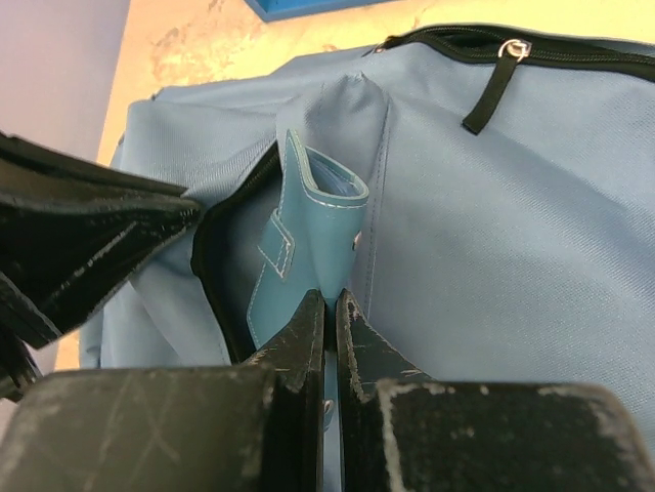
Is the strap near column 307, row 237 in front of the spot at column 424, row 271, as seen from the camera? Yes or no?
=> Yes
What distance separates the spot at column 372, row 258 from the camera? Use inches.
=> 8.6
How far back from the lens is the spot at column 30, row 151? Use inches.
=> 5.2
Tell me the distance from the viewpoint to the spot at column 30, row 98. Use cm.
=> 49.7
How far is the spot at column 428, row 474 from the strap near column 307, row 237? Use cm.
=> 10.8
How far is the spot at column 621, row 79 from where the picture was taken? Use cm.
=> 20.0
